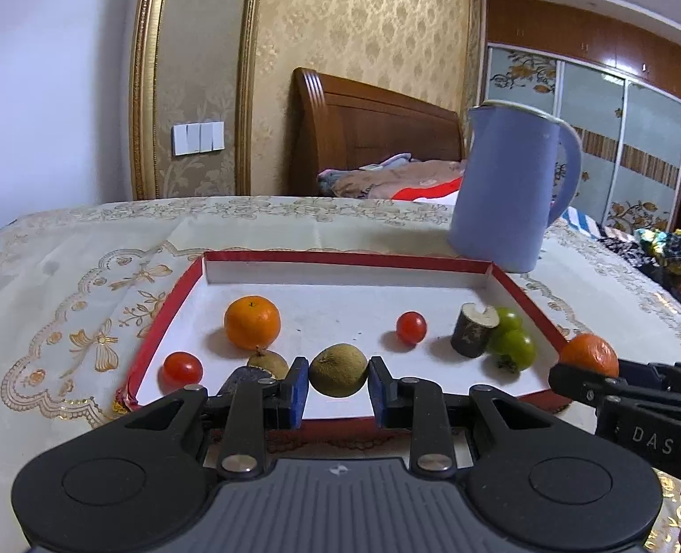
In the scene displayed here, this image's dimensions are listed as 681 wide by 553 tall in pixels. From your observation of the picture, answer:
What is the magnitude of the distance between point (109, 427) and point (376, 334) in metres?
0.23

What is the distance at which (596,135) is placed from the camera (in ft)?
7.94

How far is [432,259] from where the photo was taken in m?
0.34

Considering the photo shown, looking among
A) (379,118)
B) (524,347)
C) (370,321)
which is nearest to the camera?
(524,347)

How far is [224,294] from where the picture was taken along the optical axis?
30.6 cm

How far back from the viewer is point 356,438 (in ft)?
0.59

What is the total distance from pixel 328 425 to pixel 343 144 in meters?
1.28

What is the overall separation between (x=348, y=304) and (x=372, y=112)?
54.02 inches

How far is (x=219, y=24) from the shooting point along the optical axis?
73.7cm

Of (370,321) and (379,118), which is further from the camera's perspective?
(379,118)

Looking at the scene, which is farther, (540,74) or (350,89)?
(540,74)

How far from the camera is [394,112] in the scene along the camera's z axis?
1.58 metres

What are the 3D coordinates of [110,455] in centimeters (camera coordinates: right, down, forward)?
(-5.0, 3.8, 5.1)

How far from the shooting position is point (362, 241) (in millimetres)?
459

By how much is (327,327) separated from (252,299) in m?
0.07

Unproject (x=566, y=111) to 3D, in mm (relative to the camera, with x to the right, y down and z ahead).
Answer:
(2330, -1726, 2547)

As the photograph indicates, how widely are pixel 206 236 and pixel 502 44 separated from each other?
12.567 ft

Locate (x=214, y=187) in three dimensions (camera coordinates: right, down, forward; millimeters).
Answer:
(-395, -280, 972)

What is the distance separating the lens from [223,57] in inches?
31.63

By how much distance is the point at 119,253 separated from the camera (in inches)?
14.57

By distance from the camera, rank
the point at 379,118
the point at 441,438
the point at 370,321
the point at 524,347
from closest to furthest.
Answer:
1. the point at 441,438
2. the point at 524,347
3. the point at 370,321
4. the point at 379,118

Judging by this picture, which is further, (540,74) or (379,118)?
(540,74)

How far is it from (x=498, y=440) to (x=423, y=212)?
0.60 metres
